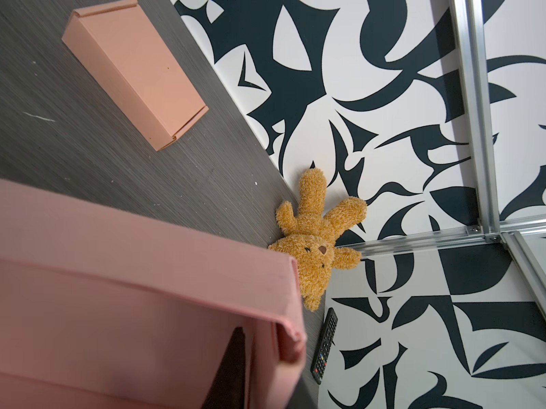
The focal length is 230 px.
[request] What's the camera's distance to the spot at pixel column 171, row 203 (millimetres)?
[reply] The spot at pixel column 171, row 203 lies at roughly 321 millimetres from the camera.
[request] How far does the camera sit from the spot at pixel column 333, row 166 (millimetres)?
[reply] In camera coordinates, the spot at pixel column 333, row 166 has a depth of 626 millimetres.
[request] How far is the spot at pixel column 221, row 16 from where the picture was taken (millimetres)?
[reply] The distance from the camera to the spot at pixel column 221, row 16 is 454 millimetres.
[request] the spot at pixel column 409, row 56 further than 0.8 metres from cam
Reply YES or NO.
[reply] NO.
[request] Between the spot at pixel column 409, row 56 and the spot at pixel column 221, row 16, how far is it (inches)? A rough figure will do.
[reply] From the spot at pixel column 221, row 16 to the spot at pixel column 409, row 56 it is 14 inches.
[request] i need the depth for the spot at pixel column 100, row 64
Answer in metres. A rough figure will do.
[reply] Relative to the camera, the spot at pixel column 100, row 64 sits at a depth of 0.25 metres.
